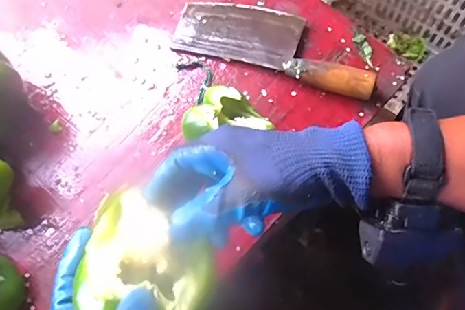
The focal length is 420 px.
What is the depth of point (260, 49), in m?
0.47
